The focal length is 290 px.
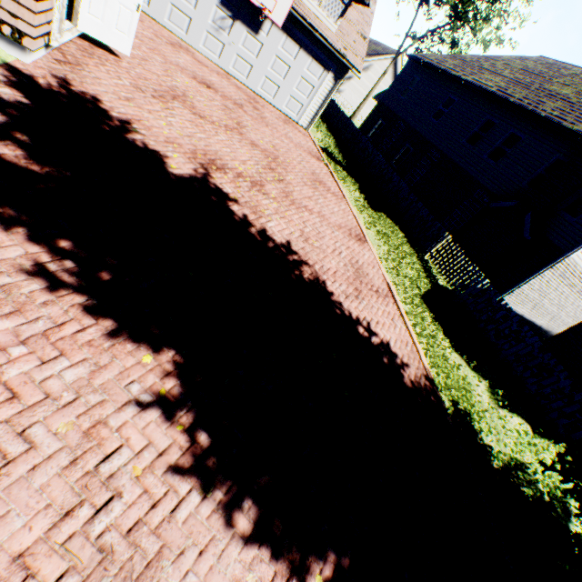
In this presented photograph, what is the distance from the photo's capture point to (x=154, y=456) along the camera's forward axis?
3135 millimetres

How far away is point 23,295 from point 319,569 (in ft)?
15.4

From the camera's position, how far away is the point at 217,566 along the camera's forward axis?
9.71 feet

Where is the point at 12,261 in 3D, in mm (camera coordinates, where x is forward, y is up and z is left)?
(3334, 339, 3193)

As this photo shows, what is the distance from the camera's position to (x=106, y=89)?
637 cm

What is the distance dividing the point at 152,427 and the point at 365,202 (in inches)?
490

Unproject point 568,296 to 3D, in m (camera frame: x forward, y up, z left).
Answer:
(14.03, -0.29, -13.40)

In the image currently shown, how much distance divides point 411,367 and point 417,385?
0.43m

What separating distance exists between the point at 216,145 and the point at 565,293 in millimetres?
16515

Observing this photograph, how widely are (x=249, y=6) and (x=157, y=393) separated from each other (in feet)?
50.7

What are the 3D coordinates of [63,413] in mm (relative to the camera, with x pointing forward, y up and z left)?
(2885, -1213, 2258)

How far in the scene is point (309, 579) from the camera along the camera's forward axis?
3.38m

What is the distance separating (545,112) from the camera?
1379 centimetres

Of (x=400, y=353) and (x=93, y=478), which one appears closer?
(x=93, y=478)

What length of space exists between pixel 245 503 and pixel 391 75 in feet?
193

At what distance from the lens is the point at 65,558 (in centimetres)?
240

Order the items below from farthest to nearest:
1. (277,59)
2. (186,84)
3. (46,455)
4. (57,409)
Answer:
(277,59) → (186,84) → (57,409) → (46,455)

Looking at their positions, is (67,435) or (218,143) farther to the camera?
(218,143)

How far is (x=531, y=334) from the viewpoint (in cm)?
939

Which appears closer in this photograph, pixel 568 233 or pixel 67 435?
pixel 67 435

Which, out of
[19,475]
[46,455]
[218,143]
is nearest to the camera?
[19,475]

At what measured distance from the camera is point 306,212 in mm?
8805

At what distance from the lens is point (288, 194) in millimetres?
8820
